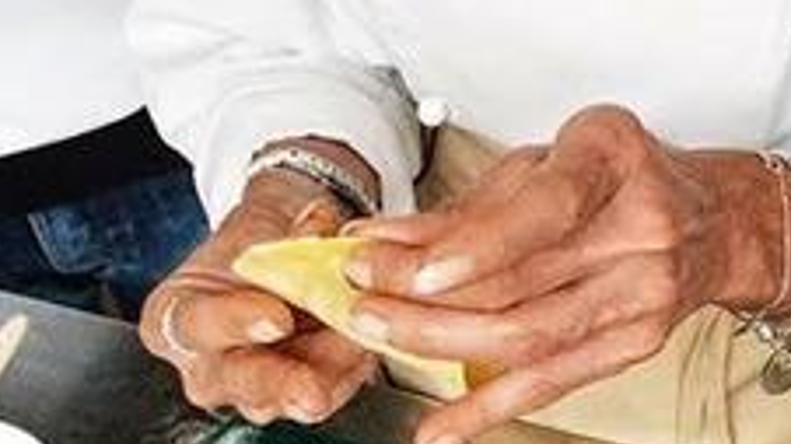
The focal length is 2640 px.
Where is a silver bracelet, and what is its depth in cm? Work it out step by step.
Pixel: (316, 173)
Opposite edges: (264, 152), (376, 201)
Apparent size = sqrt((376 - 264)^2 + (201 - 152)^2) = 122 px
True size: about 4.9 cm
Distance from the camera = focal length * true size / apparent size = 2640 * 4.9 / 122 = 106.0 cm
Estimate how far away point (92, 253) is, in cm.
134.7
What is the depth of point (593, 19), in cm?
101.8
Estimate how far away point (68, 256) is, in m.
1.342
